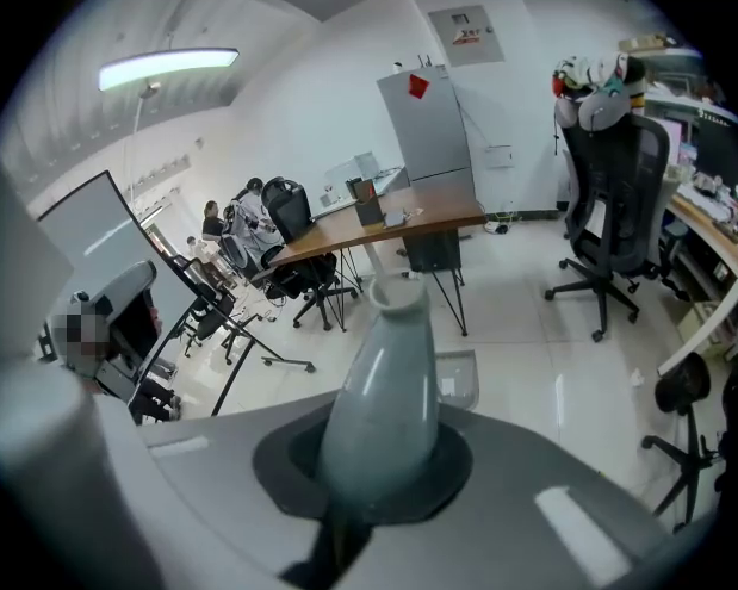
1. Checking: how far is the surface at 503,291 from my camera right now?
about 1.080 m
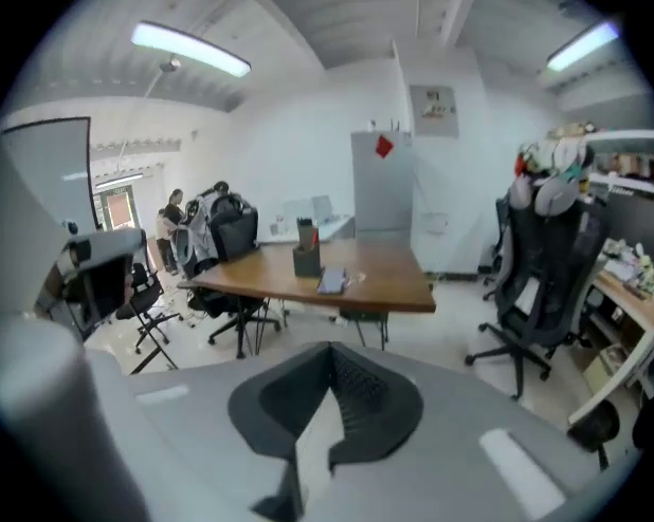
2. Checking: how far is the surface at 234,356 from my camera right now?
about 1.041 m
